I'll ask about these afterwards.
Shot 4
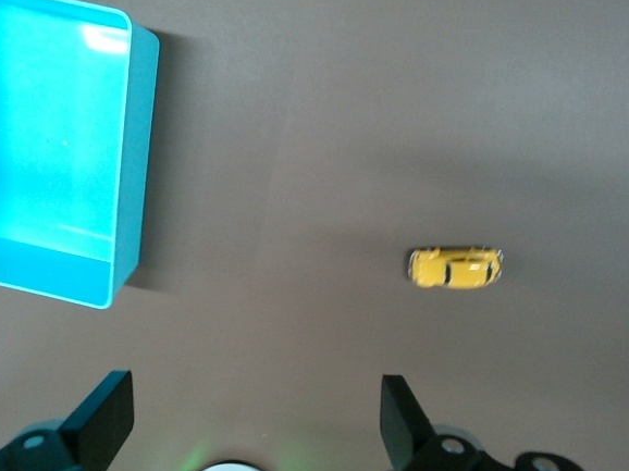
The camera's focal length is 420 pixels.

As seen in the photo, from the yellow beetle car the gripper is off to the left.
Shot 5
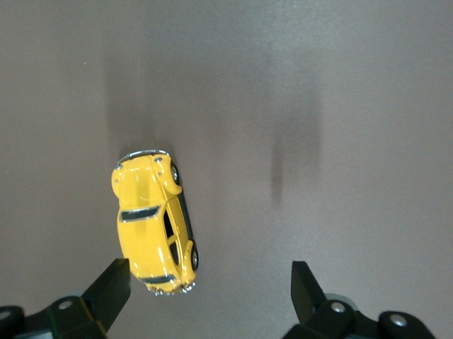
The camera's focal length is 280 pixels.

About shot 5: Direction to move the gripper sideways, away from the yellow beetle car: right.
